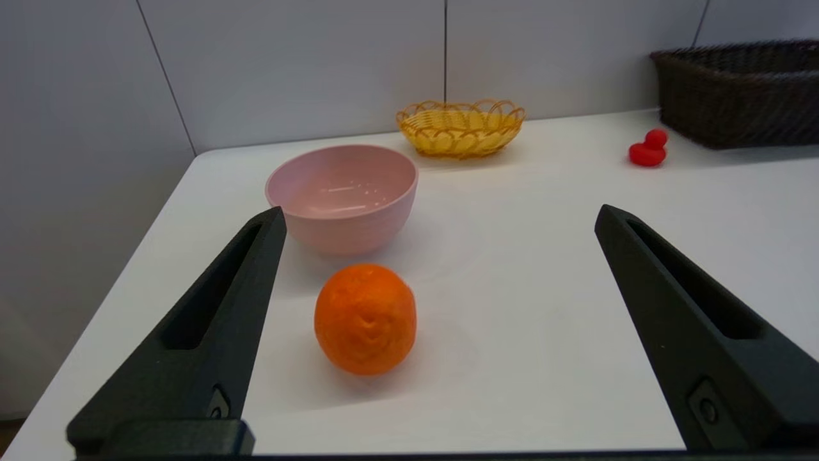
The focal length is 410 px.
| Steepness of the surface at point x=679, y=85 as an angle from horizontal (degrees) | 76 deg |
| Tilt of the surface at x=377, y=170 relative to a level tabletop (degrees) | 66 deg |
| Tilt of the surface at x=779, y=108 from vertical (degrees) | 15 deg |
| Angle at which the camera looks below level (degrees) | 36 deg |
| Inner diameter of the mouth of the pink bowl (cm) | 14.6 centimetres |
